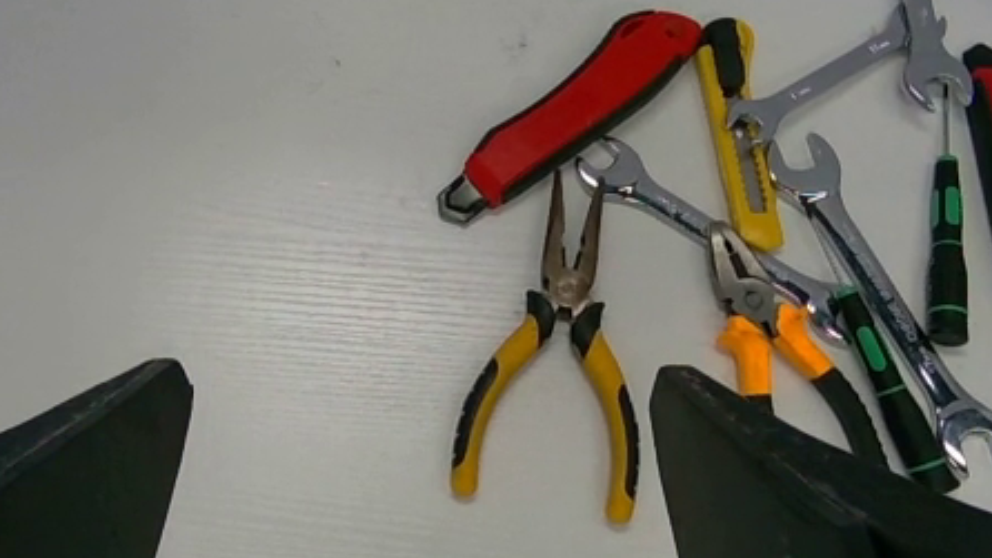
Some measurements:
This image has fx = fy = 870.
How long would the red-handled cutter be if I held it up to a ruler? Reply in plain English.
14.3 cm.

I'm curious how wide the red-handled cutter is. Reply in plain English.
It measures about 3.2 cm.

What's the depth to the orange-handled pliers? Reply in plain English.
Estimated at 39.1 cm.

